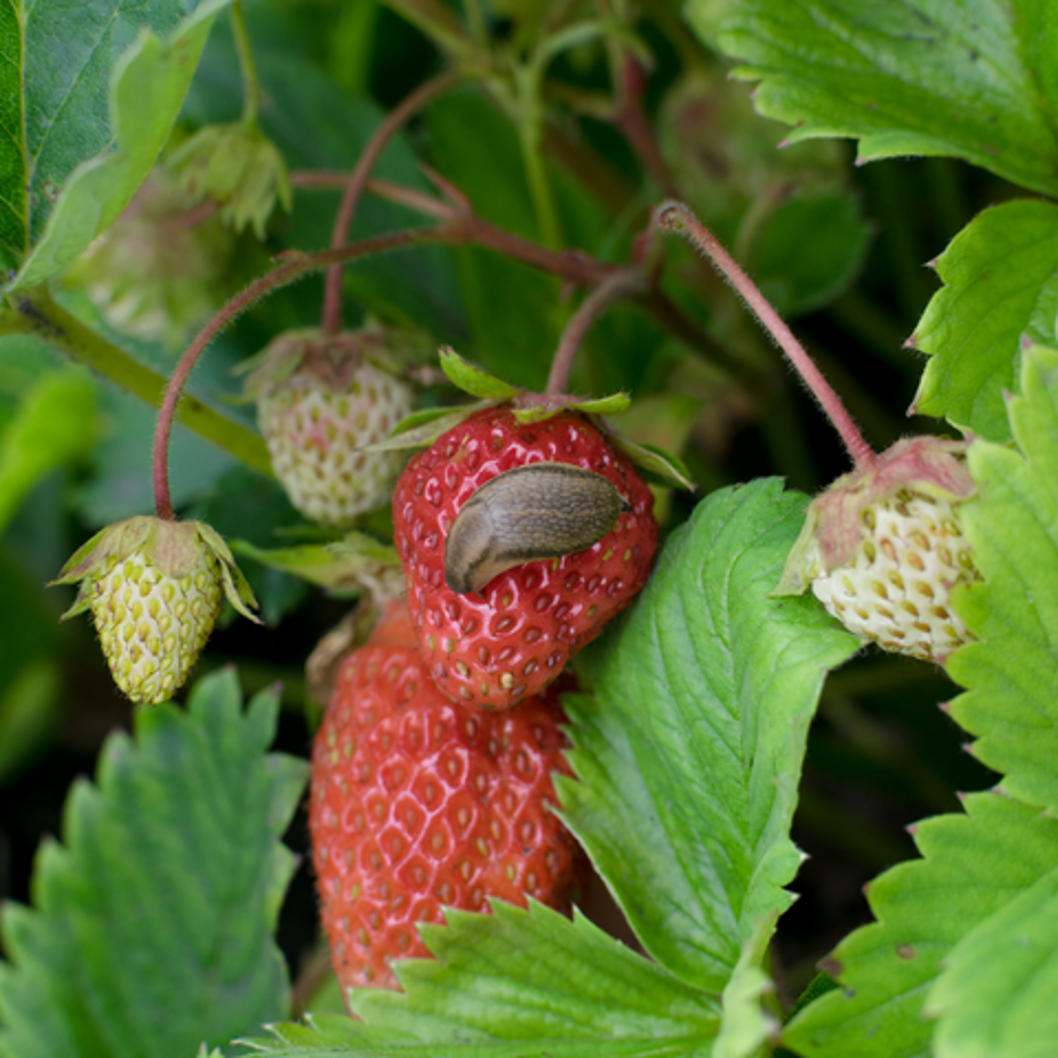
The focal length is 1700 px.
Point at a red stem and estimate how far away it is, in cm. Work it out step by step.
Pixel: (241, 307)
Edges: (155, 430), (441, 225)
Apparent span = sqrt((441 - 155)^2 + (430 - 225)^2) = 352 px
Physical span ≈ 3.7 cm
Depth = focal length * physical span / apparent span = 1700 * 3.7 / 352 = 17.9 cm
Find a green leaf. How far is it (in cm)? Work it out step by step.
Pixel: (704, 735)
Edges: (668, 968), (743, 488)
Apparent span = sqrt((743 - 668)^2 + (968 - 488)^2) = 486 px
Physical span ≈ 4.9 cm
Depth = focal length * physical span / apparent span = 1700 * 4.9 / 486 = 17.1 cm
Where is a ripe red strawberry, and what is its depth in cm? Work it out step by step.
Pixel: (428, 807)
Edges: (393, 984), (406, 609)
Apparent span = sqrt((406 - 393)^2 + (984 - 609)^2) = 375 px
Physical span ≈ 4.0 cm
Depth = focal length * physical span / apparent span = 1700 * 4.0 / 375 = 18.1 cm
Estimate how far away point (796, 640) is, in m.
0.156
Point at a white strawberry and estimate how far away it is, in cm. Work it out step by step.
Pixel: (891, 549)
Edges: (873, 640), (913, 437)
Apparent span = sqrt((913 - 873)^2 + (640 - 437)^2) = 207 px
Physical span ≈ 1.9 cm
Depth = focal length * physical span / apparent span = 1700 * 1.9 / 207 = 15.6 cm
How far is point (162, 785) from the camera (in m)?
0.227
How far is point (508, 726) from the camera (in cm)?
18.5
